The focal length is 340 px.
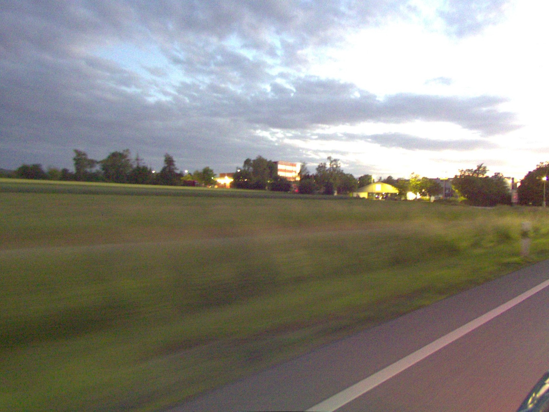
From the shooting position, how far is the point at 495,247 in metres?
11.3

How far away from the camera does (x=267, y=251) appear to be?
6.34 m

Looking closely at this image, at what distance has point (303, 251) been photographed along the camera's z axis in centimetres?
753

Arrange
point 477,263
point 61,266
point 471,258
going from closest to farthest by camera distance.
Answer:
point 61,266
point 477,263
point 471,258

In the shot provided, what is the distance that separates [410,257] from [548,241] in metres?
8.05

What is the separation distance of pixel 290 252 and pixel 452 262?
14.4ft

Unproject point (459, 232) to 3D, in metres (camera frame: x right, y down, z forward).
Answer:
(6.61, 0.92, 11.98)

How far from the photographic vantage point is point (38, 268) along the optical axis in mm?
4965

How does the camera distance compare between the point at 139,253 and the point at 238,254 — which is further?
the point at 238,254

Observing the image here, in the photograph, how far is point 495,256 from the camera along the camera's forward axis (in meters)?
8.64

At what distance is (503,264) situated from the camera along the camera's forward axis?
336 inches

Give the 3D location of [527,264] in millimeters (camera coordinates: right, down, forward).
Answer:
(6398, 1413, 8415)

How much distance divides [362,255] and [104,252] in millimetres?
5492

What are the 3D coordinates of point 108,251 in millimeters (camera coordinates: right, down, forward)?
(-2855, 755, 5994)

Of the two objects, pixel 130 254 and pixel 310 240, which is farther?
pixel 310 240

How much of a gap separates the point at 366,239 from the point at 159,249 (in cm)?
576

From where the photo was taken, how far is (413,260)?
9.01 meters

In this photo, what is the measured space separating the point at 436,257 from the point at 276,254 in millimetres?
4881

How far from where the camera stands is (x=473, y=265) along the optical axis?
7.84 metres

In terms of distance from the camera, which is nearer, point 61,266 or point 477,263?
point 61,266

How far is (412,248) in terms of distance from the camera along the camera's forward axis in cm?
936

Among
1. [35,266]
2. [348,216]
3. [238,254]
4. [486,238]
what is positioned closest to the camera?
[35,266]

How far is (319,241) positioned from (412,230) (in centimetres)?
355
